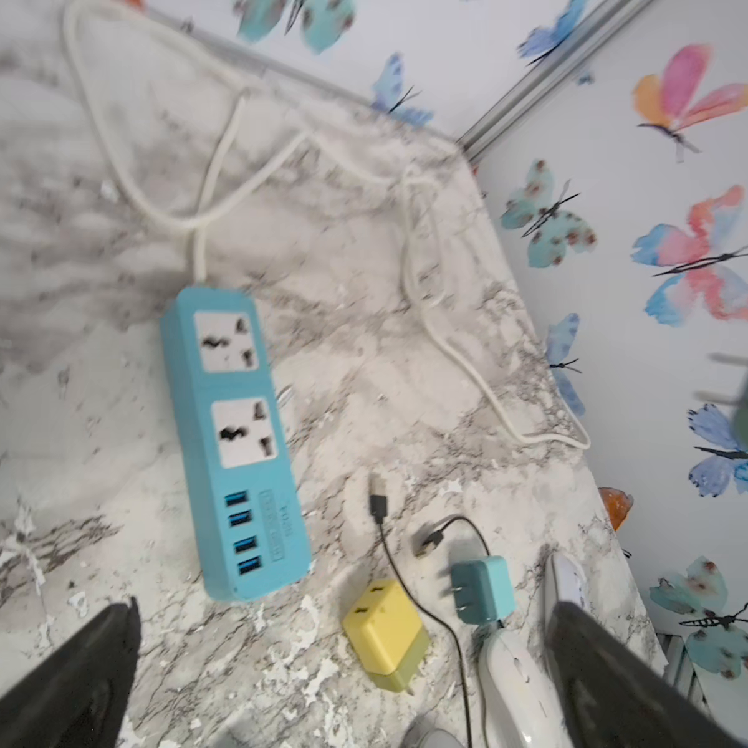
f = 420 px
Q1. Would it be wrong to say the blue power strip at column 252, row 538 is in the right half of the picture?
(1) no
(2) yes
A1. (2)

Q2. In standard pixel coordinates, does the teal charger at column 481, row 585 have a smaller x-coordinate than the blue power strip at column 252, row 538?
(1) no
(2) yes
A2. (1)

